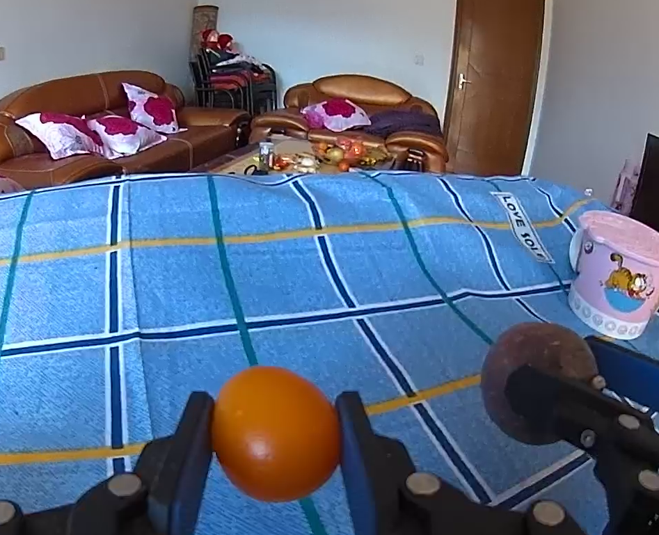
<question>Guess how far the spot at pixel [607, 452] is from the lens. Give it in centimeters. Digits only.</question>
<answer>9.2</answer>
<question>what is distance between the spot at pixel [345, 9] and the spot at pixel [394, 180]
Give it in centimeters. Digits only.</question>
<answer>398.3</answer>
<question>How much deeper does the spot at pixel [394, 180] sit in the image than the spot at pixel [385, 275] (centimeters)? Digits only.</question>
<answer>7.1</answer>
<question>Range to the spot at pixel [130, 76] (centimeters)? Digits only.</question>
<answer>270.3</answer>
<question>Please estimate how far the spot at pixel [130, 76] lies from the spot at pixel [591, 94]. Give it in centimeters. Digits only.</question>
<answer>363.6</answer>
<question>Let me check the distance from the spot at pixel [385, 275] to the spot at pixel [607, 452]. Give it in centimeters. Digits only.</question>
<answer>23.7</answer>
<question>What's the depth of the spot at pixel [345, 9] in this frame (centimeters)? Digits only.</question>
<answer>356.5</answer>
